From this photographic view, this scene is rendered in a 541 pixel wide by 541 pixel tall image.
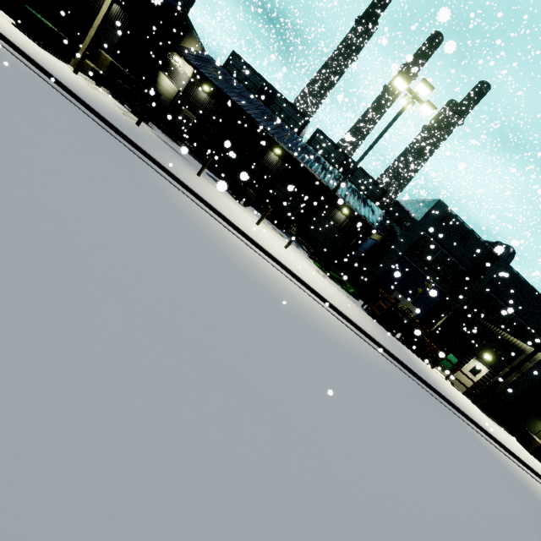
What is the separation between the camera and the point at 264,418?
3145 mm

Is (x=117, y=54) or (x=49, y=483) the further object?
(x=117, y=54)

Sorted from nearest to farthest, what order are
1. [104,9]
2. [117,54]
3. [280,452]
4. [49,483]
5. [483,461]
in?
1. [49,483]
2. [280,452]
3. [483,461]
4. [104,9]
5. [117,54]

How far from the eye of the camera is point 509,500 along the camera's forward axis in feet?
23.2

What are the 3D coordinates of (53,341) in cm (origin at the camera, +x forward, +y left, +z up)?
(218, 175, -57)

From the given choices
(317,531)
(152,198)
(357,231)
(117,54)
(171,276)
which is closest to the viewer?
(317,531)

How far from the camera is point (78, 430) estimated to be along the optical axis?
180 centimetres

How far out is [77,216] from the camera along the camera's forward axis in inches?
152

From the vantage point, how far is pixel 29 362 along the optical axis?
1.93 meters

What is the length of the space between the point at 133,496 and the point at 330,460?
248 cm

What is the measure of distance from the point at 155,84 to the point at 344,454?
29.5m

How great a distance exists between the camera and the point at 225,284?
18.5 ft

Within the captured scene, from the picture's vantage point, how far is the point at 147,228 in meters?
5.19

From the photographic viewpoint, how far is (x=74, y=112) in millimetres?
8609

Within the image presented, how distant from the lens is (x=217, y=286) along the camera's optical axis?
5.26 meters

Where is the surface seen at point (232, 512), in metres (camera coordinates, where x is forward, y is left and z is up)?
(2.06, 0.29, -1.85)

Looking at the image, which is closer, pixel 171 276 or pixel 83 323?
pixel 83 323

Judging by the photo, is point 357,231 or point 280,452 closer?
point 280,452

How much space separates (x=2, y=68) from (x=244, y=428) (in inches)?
417

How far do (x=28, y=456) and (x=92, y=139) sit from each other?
839 centimetres

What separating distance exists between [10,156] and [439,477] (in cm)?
909

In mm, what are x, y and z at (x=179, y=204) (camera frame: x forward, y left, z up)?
(8203, 2756, 1987)

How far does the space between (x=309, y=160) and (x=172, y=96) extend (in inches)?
604
